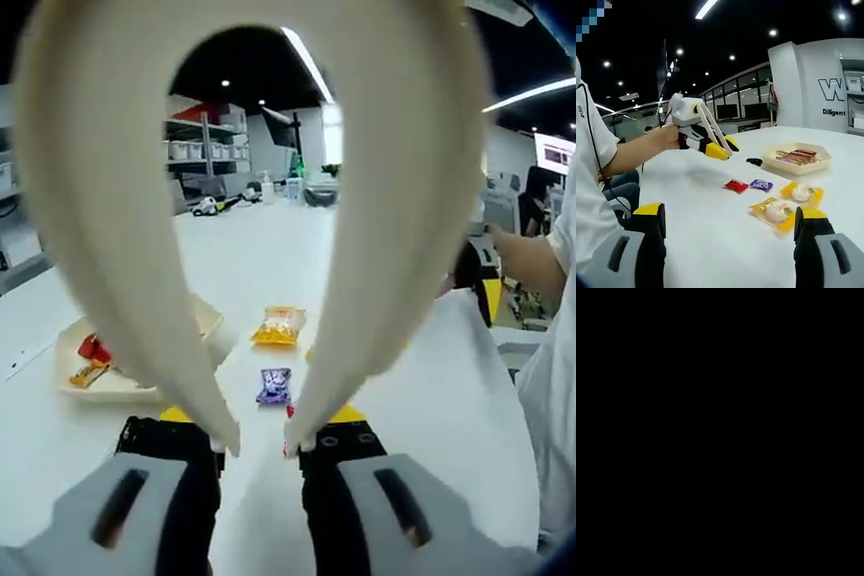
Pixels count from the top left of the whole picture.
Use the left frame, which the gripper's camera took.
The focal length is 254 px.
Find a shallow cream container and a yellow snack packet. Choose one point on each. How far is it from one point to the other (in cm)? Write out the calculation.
Shallow cream container: at (70, 360), depth ≈ 22.4 cm
Yellow snack packet: at (278, 325), depth ≈ 26.2 cm
Offset across the image ≈ 24.4 cm
Depth offset = 26.2 - 22.4 = 3.8 cm
Distance = sqrt(offset across the image^2 + depth offset^2) = sqrt(24.4^2 + 3.8^2) = 24.7 cm
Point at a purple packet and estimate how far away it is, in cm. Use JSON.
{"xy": [272, 386], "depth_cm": 19.8}
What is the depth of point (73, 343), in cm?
24.9
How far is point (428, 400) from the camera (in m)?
0.163
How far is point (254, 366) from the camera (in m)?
0.234
